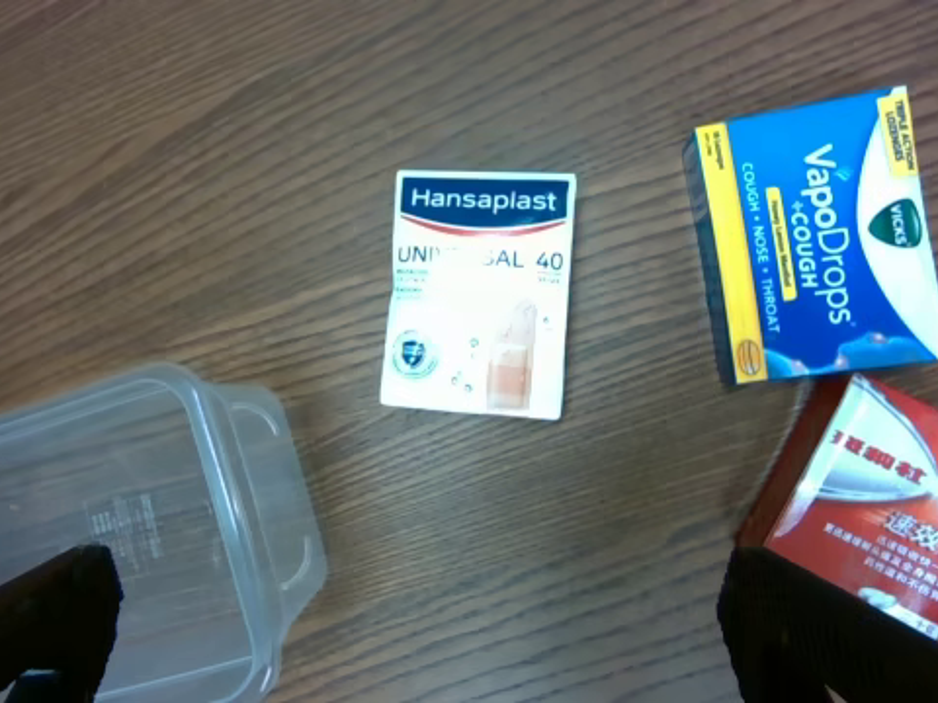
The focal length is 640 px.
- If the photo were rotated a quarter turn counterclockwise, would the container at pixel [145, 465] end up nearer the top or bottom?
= bottom
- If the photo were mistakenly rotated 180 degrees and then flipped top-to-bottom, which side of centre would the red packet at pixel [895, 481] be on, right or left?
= left
